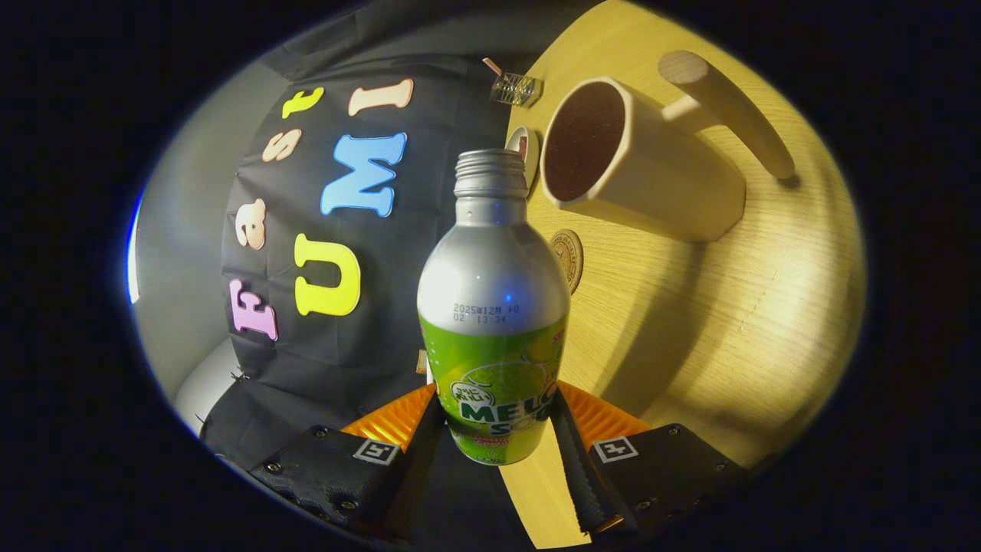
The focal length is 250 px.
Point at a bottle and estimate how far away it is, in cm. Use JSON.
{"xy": [492, 300], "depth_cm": 8.1}
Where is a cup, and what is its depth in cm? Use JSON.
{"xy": [634, 173], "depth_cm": 9.0}
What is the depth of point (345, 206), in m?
0.678
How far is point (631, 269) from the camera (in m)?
0.210
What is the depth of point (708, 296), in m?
0.132
